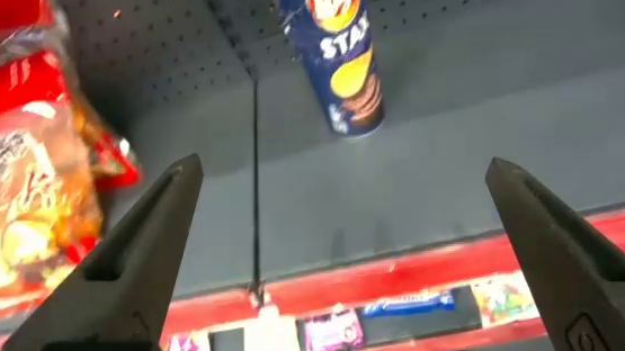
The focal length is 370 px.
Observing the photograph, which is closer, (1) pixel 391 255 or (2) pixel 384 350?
(1) pixel 391 255

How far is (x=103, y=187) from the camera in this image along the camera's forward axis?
19.21 inches

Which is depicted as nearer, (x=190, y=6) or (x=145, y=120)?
(x=190, y=6)

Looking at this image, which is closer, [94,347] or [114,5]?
[94,347]

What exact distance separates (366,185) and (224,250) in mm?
157

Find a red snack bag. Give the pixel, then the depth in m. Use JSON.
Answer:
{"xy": [27, 145], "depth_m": 0.382}

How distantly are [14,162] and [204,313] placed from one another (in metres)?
0.248

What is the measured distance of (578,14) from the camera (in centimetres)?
39.8

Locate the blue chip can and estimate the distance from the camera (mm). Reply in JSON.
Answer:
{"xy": [337, 54], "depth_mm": 307}

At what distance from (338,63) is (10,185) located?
353mm

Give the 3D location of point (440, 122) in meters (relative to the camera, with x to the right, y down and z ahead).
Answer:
(0.131, -0.054, 0.376)

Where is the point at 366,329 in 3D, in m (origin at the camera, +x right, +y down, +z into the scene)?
(0.099, 0.280, 0.663)

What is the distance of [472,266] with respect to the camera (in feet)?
1.000

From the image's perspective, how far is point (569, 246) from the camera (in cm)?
8.5

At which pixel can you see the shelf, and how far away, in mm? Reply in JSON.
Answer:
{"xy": [467, 169], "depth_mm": 338}

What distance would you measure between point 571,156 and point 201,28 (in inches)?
16.50

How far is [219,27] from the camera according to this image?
455mm

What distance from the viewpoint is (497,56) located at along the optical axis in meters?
0.400

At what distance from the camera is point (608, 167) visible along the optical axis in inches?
11.78

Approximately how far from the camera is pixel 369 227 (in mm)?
336
